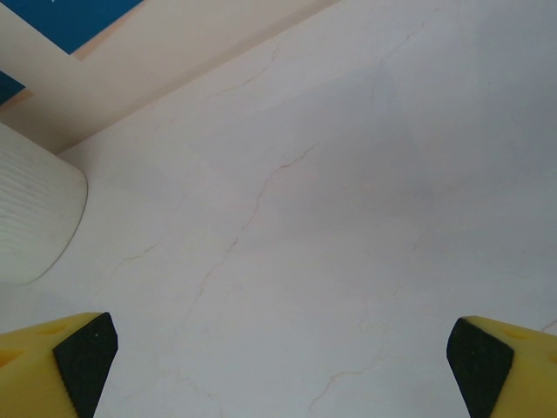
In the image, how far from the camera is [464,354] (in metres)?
0.087

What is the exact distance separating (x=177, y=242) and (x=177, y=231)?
1.7cm

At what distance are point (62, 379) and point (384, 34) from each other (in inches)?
16.26

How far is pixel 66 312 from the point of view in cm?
46.8

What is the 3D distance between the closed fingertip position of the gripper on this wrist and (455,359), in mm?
47

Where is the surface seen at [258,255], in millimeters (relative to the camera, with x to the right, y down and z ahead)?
(-18, 46, 340)

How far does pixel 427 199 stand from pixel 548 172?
3.20 inches

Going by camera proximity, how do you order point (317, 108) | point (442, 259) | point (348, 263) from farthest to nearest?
point (317, 108) > point (348, 263) > point (442, 259)

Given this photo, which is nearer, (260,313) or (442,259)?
(442,259)

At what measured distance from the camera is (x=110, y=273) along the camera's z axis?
0.453m

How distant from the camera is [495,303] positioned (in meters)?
0.225

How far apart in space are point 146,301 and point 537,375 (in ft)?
1.294

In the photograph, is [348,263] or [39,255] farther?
[39,255]

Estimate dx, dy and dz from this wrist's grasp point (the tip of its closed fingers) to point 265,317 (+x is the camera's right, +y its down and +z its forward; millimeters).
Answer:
(-11, 64, 214)

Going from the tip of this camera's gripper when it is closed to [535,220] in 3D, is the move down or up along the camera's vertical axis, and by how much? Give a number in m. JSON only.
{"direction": "up", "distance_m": 0.026}

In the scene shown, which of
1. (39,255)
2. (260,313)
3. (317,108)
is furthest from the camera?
(39,255)

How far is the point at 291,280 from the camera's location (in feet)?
1.017

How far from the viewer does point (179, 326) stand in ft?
1.164

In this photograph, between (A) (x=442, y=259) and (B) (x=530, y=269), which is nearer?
(B) (x=530, y=269)

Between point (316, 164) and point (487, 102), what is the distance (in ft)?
0.517

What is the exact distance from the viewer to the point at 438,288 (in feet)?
0.808

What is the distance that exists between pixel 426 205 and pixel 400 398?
0.472ft

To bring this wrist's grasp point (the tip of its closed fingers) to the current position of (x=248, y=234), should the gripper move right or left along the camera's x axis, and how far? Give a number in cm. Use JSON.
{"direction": "left", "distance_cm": 3.1}

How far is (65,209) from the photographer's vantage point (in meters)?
0.529

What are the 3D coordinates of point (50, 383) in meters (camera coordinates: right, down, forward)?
(-0.047, 0.036, 0.071)

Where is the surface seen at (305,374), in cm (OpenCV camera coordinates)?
(2.2, 13.1, 26.9)

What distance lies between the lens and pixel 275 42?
0.473 metres
